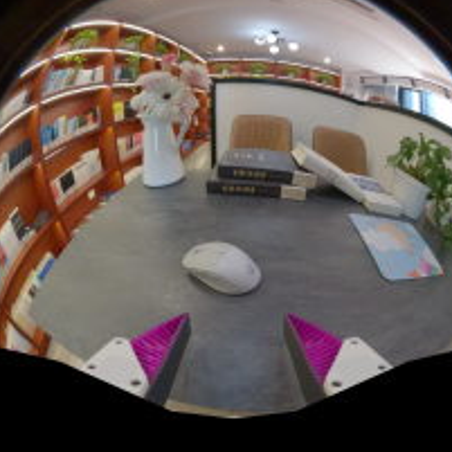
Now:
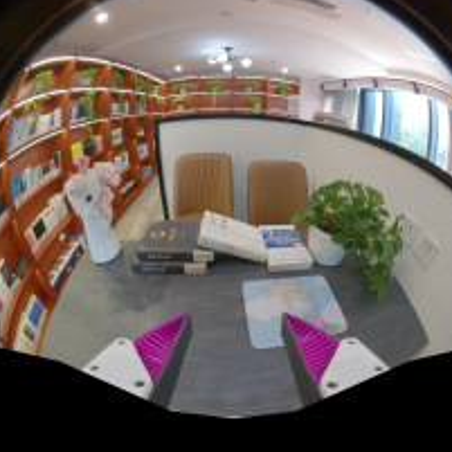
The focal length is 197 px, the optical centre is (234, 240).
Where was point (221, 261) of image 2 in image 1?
[317, 193]
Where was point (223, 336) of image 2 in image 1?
[351, 263]
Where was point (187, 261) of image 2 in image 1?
[285, 183]
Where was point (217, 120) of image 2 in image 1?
[276, 86]
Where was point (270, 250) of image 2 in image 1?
[365, 191]
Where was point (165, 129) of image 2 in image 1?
[221, 89]
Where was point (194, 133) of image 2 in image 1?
[252, 96]
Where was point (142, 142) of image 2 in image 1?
hidden
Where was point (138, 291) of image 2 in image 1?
[218, 210]
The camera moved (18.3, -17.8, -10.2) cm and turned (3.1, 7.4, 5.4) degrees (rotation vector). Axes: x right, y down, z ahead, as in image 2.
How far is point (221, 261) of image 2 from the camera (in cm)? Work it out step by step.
In image 1: (317, 193)
Lens distortion: too large to triangulate
Depth ≈ 60.8 cm
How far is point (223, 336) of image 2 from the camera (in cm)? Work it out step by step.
In image 1: (351, 263)
Lens distortion: too large to triangulate
Depth ≈ 40.7 cm
